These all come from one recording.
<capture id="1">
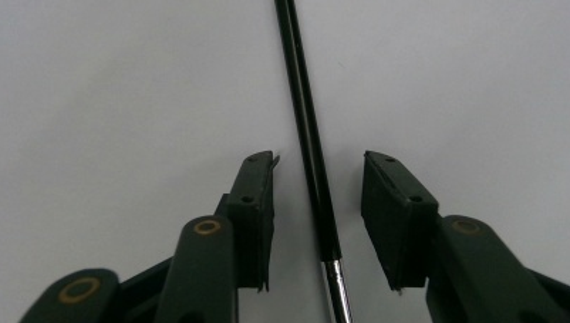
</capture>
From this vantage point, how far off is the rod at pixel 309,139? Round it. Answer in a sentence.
The rod at pixel 309,139 sits about 4 in away.
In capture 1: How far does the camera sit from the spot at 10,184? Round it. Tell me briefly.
Roughly 4 in from the viewpoint.
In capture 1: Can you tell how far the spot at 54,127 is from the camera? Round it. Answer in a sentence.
That's 4 in.
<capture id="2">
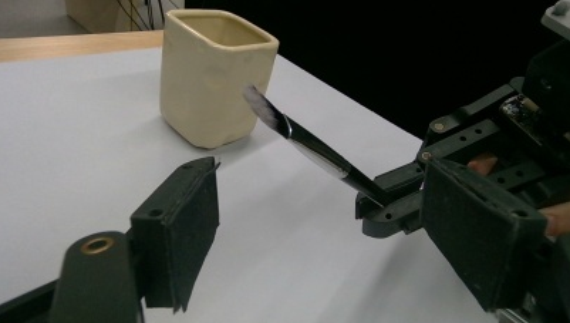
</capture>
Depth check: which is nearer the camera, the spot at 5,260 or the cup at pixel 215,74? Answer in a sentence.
The spot at 5,260 is the nearer one.
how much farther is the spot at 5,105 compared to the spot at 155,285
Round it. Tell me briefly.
Estimated 8 in.
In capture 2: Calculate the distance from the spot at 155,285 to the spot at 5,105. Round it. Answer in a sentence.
It comes to 12 in.
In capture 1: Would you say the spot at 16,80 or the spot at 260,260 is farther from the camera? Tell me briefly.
The spot at 16,80, by depth.
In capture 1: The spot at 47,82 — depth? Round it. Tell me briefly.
5 in.
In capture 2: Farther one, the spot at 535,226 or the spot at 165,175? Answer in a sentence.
That would be the spot at 165,175.
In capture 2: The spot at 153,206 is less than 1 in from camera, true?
no
